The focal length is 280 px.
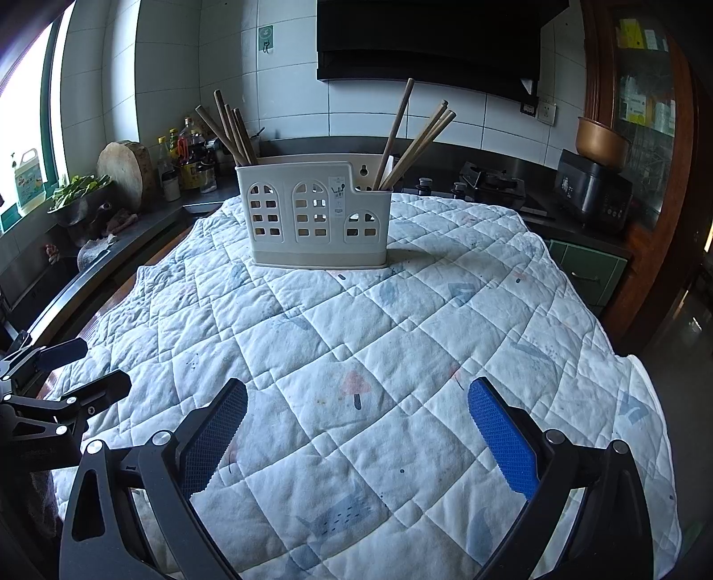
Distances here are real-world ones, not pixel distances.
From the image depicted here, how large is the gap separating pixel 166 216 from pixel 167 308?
0.559 meters

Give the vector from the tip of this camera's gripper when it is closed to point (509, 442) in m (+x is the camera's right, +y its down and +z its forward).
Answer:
(0.048, 0.007, -0.060)

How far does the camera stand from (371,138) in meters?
0.987

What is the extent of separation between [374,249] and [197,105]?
1288mm

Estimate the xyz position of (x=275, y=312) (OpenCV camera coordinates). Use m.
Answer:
(-0.088, 0.009, 0.295)

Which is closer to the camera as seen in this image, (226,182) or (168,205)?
(168,205)

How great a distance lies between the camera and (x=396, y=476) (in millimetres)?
163

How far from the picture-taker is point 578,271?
661mm

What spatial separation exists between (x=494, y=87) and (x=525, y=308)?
39.08 inches

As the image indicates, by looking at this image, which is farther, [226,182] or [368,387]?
[226,182]

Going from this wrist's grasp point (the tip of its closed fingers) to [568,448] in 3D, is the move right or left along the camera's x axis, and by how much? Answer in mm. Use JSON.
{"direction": "right", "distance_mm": 60}

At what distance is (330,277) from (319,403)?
0.178 metres

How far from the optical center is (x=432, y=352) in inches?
9.94

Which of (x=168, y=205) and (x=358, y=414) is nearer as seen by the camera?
(x=358, y=414)

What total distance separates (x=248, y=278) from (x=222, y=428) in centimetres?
29.3

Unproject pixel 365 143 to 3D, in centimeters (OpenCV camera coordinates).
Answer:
(4.0, -66.5, 100.5)

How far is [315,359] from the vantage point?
0.246 m

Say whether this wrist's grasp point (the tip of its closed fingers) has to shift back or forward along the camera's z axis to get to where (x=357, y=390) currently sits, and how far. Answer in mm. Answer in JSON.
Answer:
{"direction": "forward", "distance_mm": 91}

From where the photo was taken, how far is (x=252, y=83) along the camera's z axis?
0.859 metres

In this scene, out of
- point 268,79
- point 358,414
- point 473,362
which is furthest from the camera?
point 268,79

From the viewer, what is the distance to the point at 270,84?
0.867 meters

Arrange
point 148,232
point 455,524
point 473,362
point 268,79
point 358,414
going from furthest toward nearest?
point 268,79 → point 148,232 → point 473,362 → point 358,414 → point 455,524

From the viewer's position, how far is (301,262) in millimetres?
361

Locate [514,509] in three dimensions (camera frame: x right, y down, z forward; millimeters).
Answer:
(114, 147, 130)

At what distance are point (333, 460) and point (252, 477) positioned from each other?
61 mm

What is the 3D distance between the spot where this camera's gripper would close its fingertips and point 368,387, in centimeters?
9.9

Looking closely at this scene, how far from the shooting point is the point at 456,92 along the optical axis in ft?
2.652
